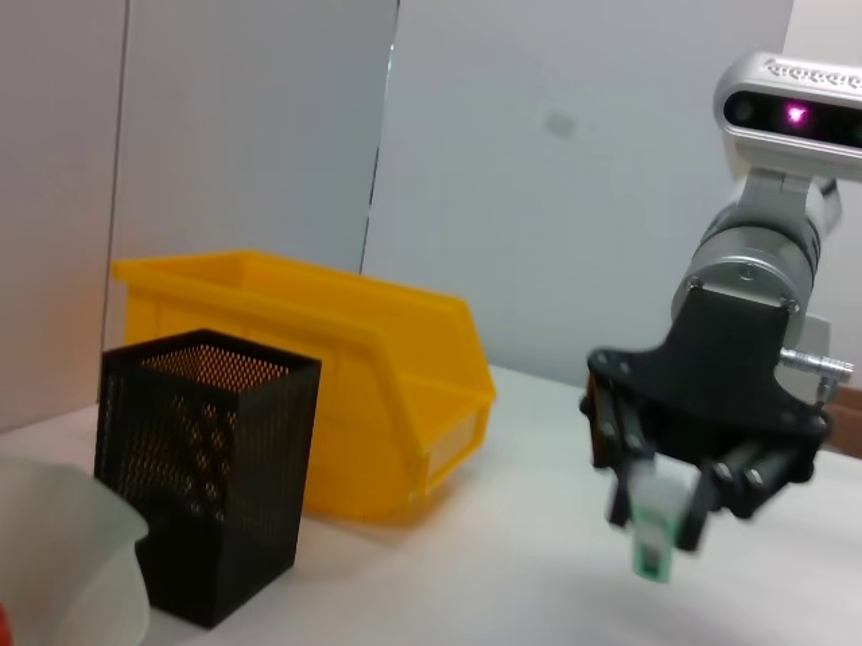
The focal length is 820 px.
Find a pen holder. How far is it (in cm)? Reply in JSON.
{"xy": [204, 471], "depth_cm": 35.1}
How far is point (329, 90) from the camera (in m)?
0.811
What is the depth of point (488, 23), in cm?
88.4
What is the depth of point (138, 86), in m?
0.572
